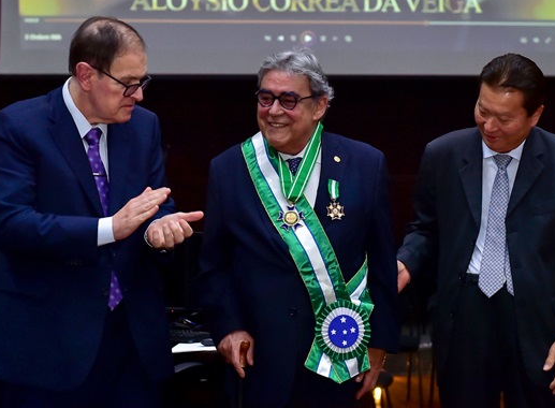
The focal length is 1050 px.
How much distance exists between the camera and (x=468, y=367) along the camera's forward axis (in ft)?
9.97

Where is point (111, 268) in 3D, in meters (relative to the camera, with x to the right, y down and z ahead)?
(-0.44, 0.17, 2.78)

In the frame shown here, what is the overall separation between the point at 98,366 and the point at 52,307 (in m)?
0.20

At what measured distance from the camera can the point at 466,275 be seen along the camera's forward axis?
304 cm

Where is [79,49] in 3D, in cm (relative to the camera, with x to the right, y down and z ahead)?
(-53, -41, 280)

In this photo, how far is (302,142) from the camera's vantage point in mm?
2897

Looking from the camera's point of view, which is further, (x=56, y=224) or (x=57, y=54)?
(x=57, y=54)

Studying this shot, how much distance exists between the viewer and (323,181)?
9.50 feet

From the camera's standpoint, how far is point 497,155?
3.09 metres

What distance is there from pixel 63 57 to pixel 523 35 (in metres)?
2.64

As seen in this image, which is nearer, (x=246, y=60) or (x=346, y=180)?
(x=346, y=180)

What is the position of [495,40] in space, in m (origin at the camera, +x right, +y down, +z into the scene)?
(1.27, -0.95, 6.09)

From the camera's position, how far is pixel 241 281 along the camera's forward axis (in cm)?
290

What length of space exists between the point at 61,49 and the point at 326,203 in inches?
135

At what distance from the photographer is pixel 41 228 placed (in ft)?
8.71

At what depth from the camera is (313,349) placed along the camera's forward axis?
2845 mm

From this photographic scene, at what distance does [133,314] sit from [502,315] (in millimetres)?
1055

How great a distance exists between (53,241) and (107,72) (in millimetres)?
472

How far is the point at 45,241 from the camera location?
2660 mm

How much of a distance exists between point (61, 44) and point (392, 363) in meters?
2.64

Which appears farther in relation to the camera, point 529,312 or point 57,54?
point 57,54
